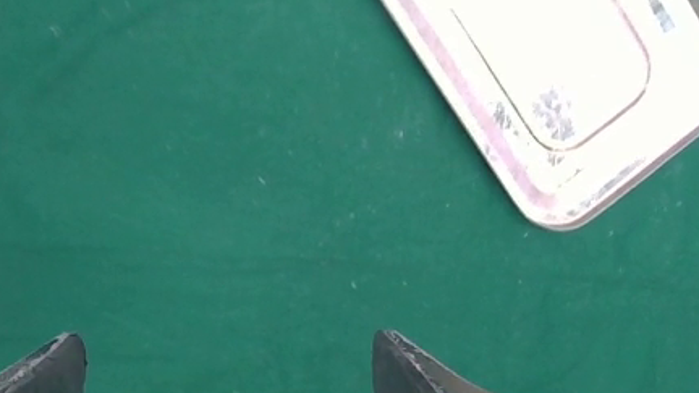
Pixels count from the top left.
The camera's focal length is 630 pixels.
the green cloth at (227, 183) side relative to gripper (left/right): Left
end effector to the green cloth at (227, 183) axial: 182 mm
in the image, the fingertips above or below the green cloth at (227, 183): Below
